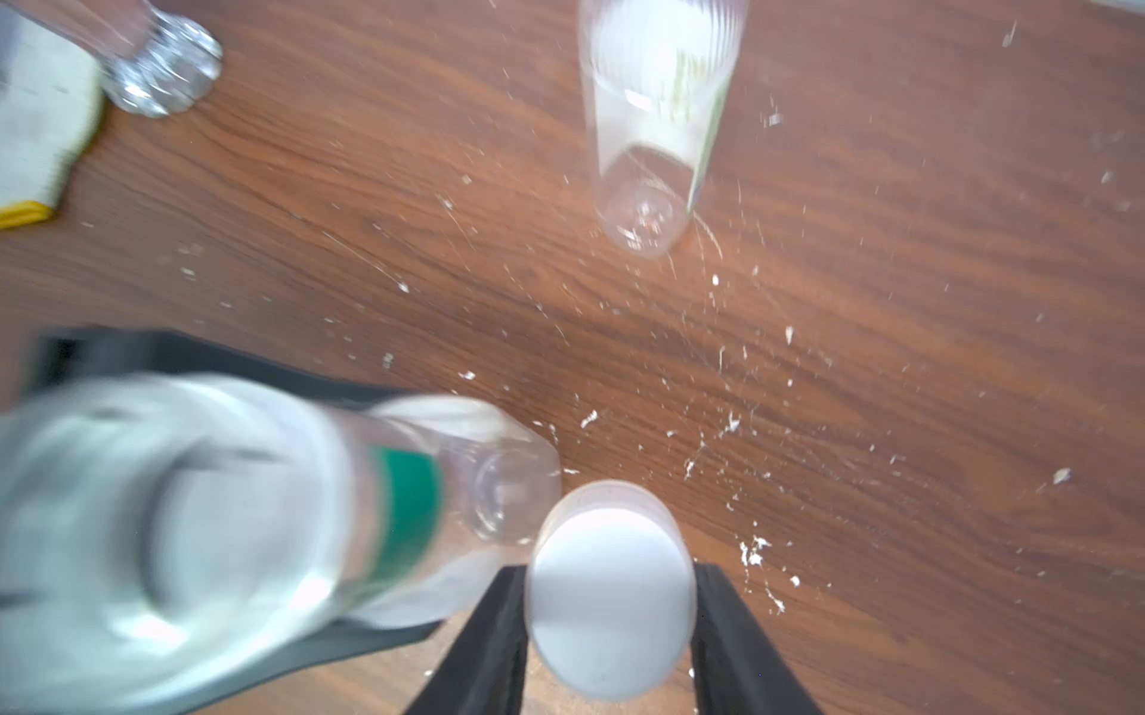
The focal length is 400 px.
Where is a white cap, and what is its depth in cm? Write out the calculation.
Position in the image: (610, 582)
Edge pixels: (526, 590), (695, 590)
Size in pixels = 695 − 526 = 169 px
True size ≈ 3.5 cm
Distance from the camera = focal length × true size / size in pixels = 400 × 3.5 / 169 = 8.3 cm
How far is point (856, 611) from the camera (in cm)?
22.3
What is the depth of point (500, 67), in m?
0.343
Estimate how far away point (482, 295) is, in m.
0.283
